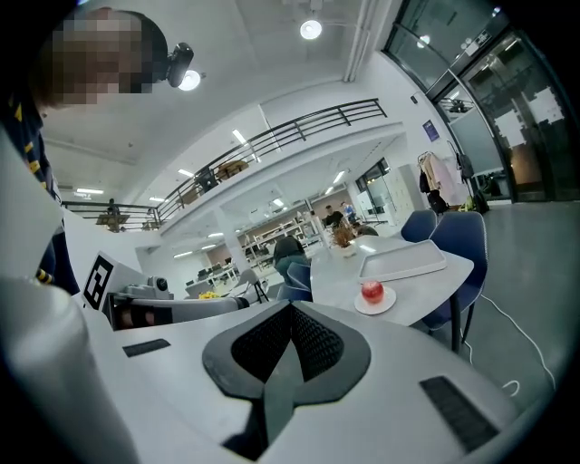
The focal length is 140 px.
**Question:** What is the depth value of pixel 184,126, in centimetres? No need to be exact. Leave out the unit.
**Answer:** 270

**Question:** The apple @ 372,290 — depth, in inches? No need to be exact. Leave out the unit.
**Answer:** 16

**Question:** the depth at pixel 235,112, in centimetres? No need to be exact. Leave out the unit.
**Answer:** 299

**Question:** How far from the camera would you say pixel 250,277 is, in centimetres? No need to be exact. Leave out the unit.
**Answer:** 193

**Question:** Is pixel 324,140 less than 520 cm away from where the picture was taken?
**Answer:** Yes.

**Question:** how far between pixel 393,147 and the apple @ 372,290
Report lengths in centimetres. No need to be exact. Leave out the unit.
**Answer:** 476

